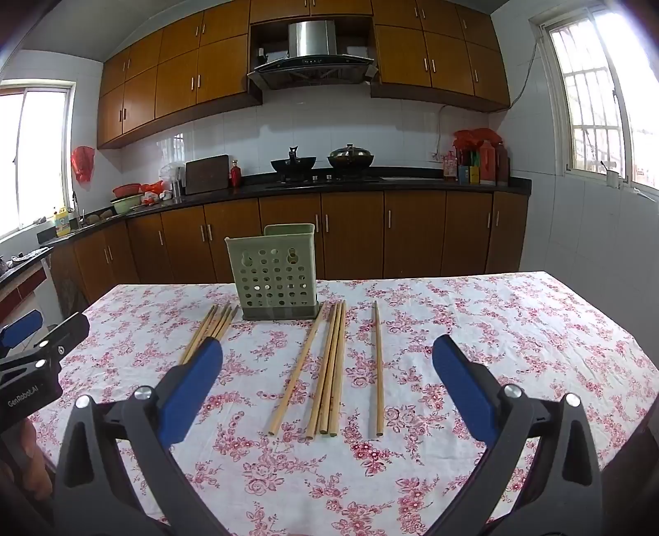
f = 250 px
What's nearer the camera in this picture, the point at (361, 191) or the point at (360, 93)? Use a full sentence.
In this photo, of the point at (361, 191) and the point at (360, 93), the one closer to the camera is the point at (361, 191).
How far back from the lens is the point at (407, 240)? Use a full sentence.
The distance between the lens and the point at (407, 240) is 1.53 m.
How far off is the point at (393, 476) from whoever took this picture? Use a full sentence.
The estimated depth of the point at (393, 476) from the camera is 0.16 m.
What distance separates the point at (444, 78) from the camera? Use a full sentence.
In this image, the depth of the point at (444, 78) is roughly 1.27 m.
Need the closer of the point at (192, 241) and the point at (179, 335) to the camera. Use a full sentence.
In the comparison between the point at (192, 241) and the point at (179, 335), the closer to the camera is the point at (179, 335).
